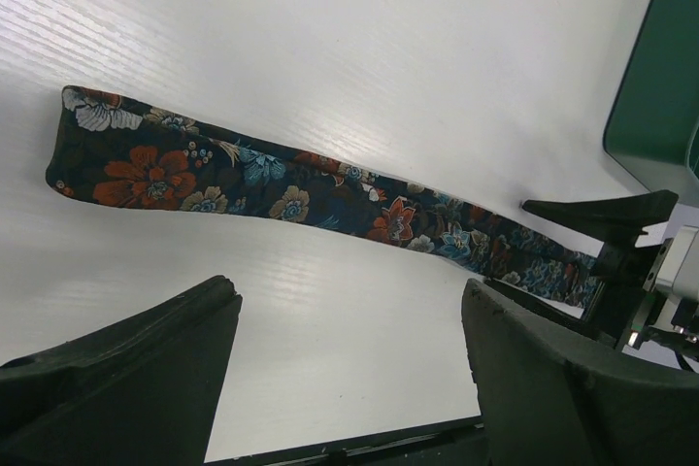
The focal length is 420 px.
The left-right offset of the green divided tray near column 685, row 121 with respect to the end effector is 31.6 cm to the right.
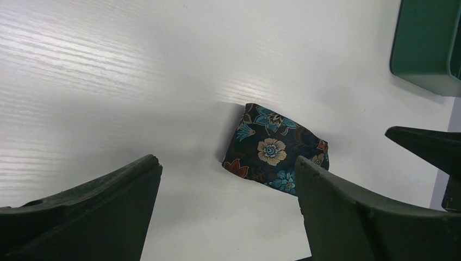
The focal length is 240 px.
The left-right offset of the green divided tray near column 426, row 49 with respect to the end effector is 30.4 cm to the right.
